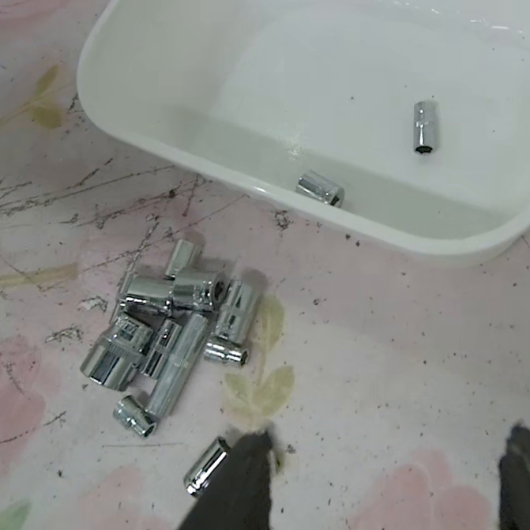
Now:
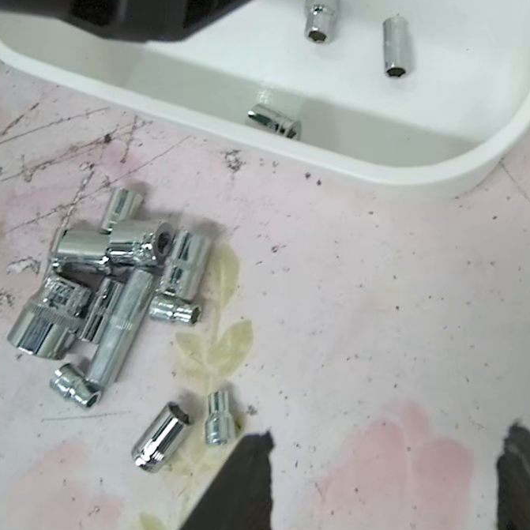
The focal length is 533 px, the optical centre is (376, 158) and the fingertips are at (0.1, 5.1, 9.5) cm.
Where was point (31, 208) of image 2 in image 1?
[102, 253]
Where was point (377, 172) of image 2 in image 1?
[409, 239]
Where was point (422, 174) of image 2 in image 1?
[451, 243]
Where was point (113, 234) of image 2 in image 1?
[176, 280]
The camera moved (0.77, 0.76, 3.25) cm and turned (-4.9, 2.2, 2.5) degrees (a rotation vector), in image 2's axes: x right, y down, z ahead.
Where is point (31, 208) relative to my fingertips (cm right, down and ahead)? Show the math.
Same point in image 1: (102, 253)
Lens distortion: small
Without the rotation = (102, 253) rotated by (4.9, -2.2, -2.5) degrees = (83, 220)
Parallax in x = 83 − 31 = 52 px
Pixels from centre = 83 − 376 = -293 px
Depth = (focal length × move right − pixels from centre × move ahead) / parallax = (533 × 0.77 − (-293) × 3.25) / 52 = (410.41 − (-952.25)) / 52 = 1362.66 / 52 = 26.2 cm
Right of the camera ≈ -17.0 cm
Down from the camera ≈ 2.3 cm
From the fingertips = (right, down, depth) − fingertips = (-17.0, 2.3, 26.2) − (0.1, 5.1, 9.5) = (-17.1, -2.8, 16.7) cm
Between the fingers? no
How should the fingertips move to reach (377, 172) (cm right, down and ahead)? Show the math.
Same point in image 1: (409, 239)
Lens distortion: small, but non-square pixels can throw off triangulation
Depth ≈ 17.2 cm
Right of the camera = (x − centre x) × depth / focal length = (377 − 376) × 17.2 / 533 = 0.0 cm
Down from the camera = (y − centre y) × depth / focal length = (172 − 158) × 17.2 / 533 = 0.5 cm
From the fingertips = (right, down, depth) − fingertips = (0.0, 0.5, 17.2) − (0.1, 5.1, 9.5) = (-0.1, -4.6, 7.7) cm
Between the fingers? no
